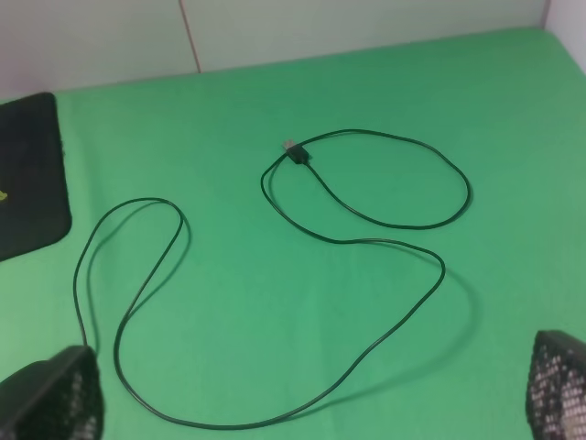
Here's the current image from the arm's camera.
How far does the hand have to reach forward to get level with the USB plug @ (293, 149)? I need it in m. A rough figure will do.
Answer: Roughly 0.41 m ahead of the tips.
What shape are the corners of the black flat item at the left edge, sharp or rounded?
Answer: The corners that can be seen are rounded.
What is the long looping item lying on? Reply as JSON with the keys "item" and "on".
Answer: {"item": "cable", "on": "green surface"}
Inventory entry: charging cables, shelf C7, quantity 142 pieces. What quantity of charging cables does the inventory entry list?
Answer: The entry lists 142 pieces.
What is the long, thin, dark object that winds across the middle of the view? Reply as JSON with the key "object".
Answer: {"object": "cable"}
